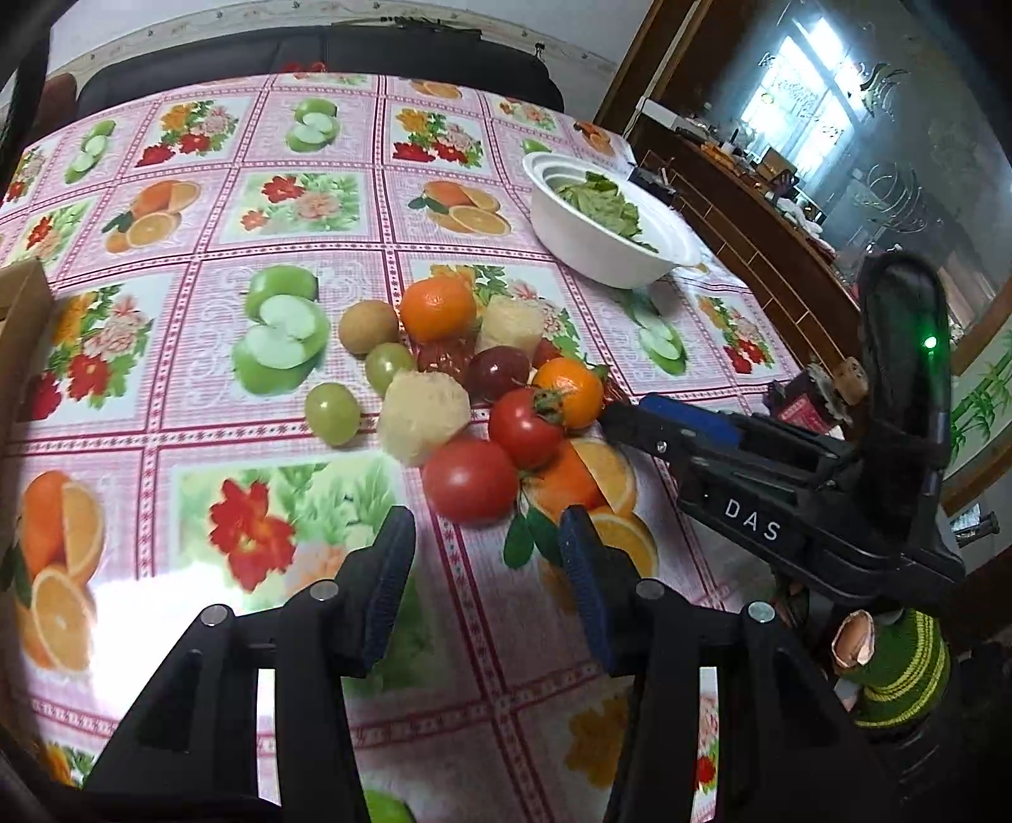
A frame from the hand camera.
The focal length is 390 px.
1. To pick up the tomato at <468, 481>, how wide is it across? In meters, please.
Around 0.035 m
